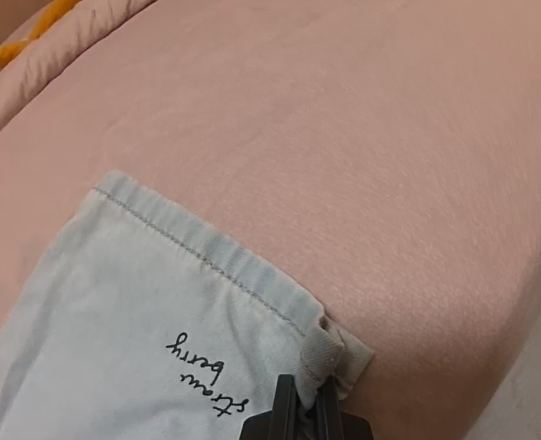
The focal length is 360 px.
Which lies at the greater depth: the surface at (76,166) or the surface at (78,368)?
the surface at (76,166)

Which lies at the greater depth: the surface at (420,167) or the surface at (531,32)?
the surface at (531,32)

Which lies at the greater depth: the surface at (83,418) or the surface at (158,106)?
the surface at (158,106)

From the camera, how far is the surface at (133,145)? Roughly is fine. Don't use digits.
two hundred twelve millimetres

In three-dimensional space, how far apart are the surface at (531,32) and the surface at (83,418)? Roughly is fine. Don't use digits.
three hundred forty-six millimetres

